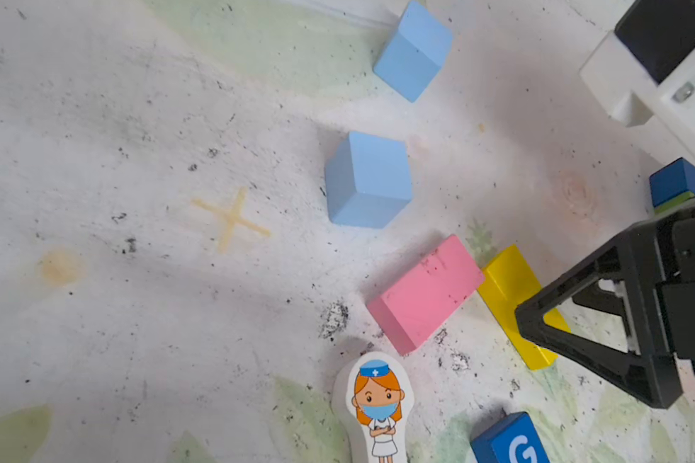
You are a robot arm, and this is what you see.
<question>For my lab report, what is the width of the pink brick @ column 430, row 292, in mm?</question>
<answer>28</answer>
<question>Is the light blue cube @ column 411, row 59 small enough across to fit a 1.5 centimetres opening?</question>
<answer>no</answer>
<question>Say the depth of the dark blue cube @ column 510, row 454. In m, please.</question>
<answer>0.225</answer>
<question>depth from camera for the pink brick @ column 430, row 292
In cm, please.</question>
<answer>23.0</answer>
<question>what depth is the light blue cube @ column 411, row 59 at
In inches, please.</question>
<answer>10.3</answer>
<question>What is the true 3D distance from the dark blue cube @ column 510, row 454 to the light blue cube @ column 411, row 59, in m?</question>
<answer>0.200</answer>
